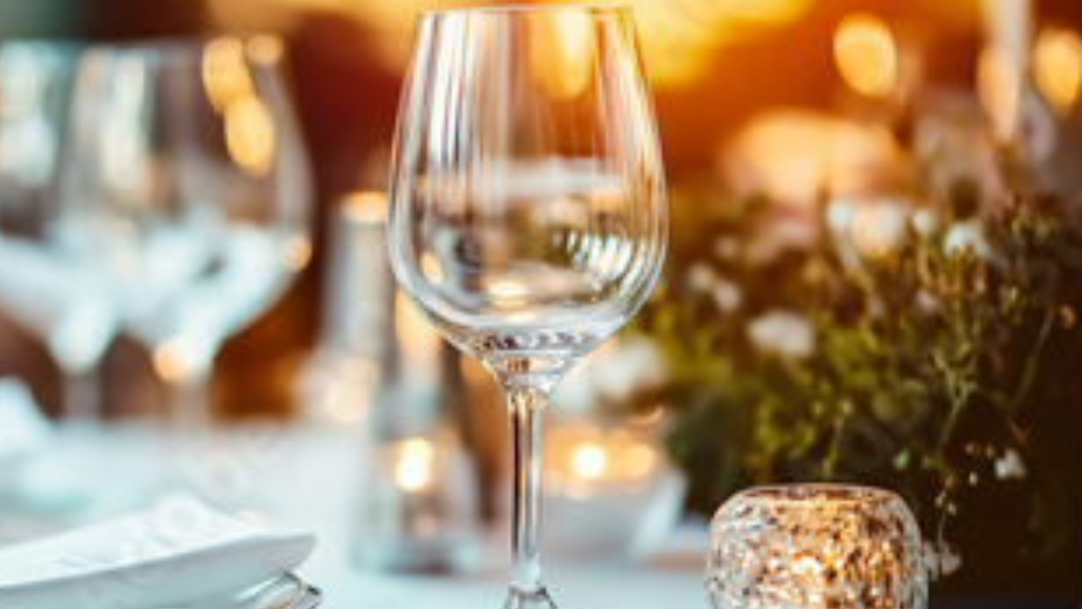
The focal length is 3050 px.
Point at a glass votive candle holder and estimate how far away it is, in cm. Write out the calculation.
Location: (817, 579)
Endpoints: (709, 568), (926, 593)
Apparent size = sqrt((926 - 709)^2 + (593 - 568)^2) = 218 px
Physical size ≈ 7.2 cm
Distance = focal length * physical size / apparent size = 3050 * 7.2 / 218 = 100.7 cm
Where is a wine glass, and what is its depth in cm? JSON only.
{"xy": [530, 253], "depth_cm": 101.8}
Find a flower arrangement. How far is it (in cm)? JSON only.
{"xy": [898, 358], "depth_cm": 108.5}
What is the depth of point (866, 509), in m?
1.00
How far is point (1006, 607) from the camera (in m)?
1.06
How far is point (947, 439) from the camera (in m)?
1.06
